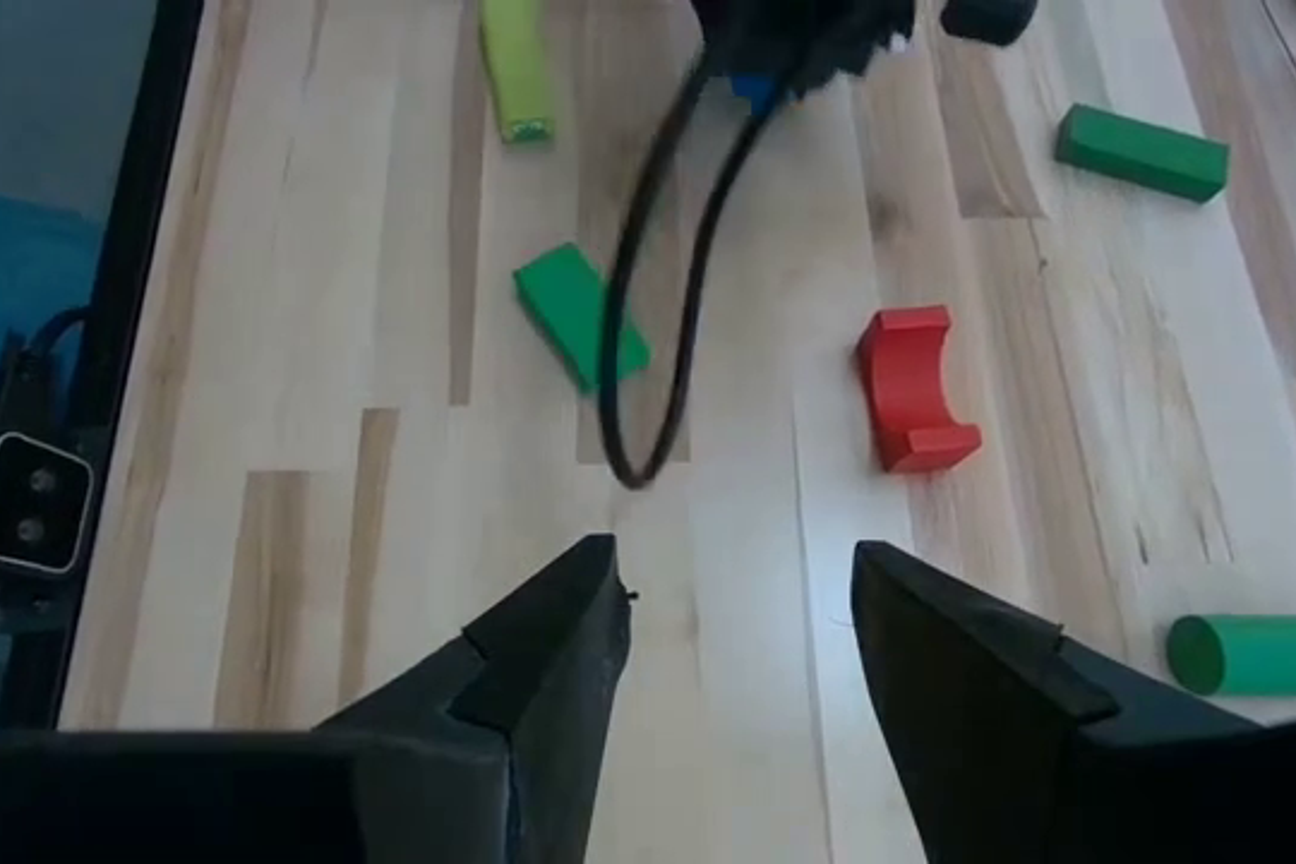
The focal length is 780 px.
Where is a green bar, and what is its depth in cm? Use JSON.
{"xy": [1138, 152], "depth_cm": 35.7}
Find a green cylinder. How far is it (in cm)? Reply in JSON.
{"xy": [1239, 656], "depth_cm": 27.0}
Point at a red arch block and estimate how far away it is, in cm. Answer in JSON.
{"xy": [925, 442], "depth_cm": 29.0}
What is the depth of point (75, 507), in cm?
28.1
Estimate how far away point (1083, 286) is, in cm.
34.8
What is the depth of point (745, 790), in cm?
27.6
